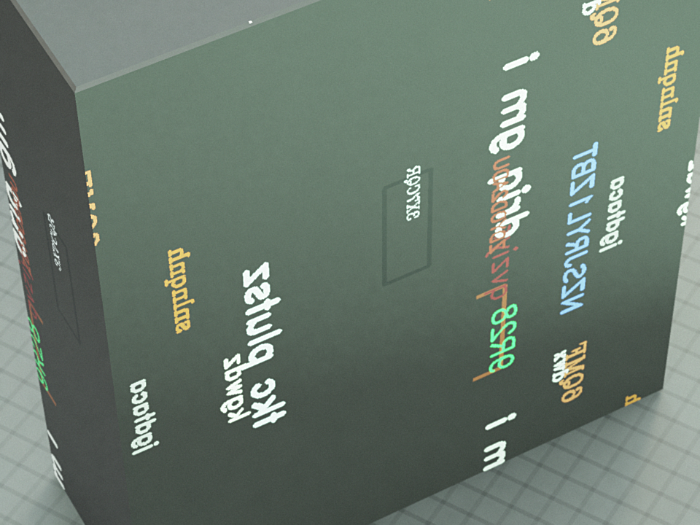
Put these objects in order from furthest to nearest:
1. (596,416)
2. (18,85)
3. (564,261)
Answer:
(596,416)
(564,261)
(18,85)

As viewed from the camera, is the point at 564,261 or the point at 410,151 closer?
the point at 410,151

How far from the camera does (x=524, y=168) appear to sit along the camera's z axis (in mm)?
596

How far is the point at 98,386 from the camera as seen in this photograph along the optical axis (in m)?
0.587

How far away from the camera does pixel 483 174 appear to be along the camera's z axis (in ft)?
1.932

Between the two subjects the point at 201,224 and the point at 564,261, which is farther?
the point at 564,261

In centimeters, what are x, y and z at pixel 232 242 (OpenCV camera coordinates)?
(-2.7, -0.5, 55.8)

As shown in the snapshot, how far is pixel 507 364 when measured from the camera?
65.1cm

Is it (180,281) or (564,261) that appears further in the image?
(564,261)

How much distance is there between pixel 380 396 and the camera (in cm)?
63.1

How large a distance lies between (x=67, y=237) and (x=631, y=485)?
0.201 meters

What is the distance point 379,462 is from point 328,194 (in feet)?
0.369

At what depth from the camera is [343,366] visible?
0.613 m

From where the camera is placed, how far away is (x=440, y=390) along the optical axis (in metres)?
0.643

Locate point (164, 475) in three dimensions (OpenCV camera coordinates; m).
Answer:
(-0.047, 0.054, 0.606)

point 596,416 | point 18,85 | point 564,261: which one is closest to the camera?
point 18,85

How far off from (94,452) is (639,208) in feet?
0.510

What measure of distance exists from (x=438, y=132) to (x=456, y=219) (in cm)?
3.4

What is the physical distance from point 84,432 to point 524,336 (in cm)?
12.0

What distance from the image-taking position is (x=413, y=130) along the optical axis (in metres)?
0.564

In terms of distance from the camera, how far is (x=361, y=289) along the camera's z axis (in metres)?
0.595

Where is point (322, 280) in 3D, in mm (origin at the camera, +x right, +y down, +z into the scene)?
(-7, 4, 585)
